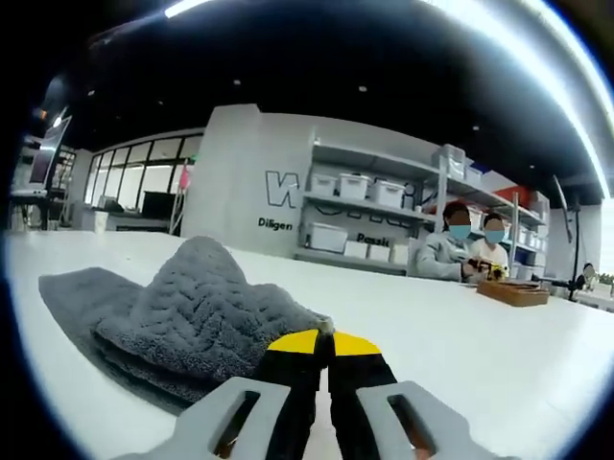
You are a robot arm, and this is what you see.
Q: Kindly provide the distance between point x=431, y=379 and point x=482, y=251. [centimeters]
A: About 172.0 centimeters, straight-line.
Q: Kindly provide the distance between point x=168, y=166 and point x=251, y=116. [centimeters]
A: About 214.5 centimeters, straight-line.
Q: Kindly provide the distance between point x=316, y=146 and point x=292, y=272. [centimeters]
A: About 172.0 centimeters, straight-line.
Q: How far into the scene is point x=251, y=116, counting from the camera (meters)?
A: I'd estimate 2.423 meters.
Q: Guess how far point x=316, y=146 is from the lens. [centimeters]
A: The camera is 195.4 centimeters from point x=316, y=146.
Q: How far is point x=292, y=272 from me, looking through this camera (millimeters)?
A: Looks like 612 millimeters.
